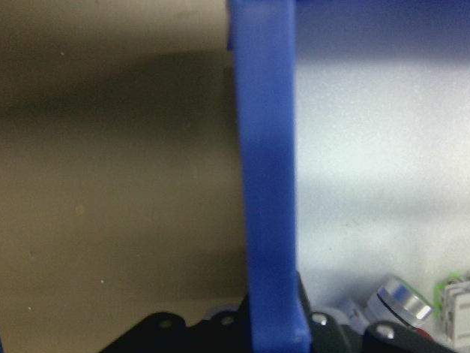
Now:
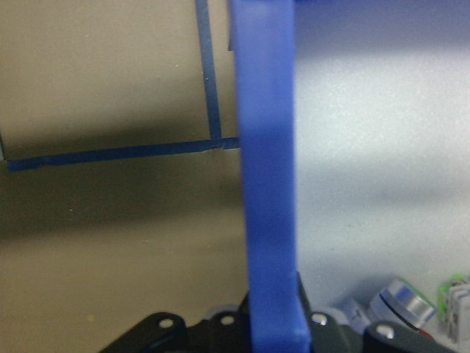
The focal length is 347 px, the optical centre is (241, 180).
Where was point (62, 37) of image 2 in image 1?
out of view
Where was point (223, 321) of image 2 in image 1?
on the gripper
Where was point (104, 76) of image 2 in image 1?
out of view
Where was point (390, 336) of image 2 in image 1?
on the gripper
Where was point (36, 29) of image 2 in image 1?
out of view
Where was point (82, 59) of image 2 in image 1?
out of view
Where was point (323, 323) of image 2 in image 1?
on the gripper
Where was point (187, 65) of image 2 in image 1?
out of view
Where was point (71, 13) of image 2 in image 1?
out of view
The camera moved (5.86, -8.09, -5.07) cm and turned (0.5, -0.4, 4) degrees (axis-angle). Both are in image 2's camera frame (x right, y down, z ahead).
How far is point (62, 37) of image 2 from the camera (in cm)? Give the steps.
Same point in image 1: out of view, so can't triangulate
Depth ≈ 28.6 cm
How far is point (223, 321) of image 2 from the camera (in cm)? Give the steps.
Same point in image 1: it moves with the camera, so can't triangulate
Depth ≈ 10.8 cm
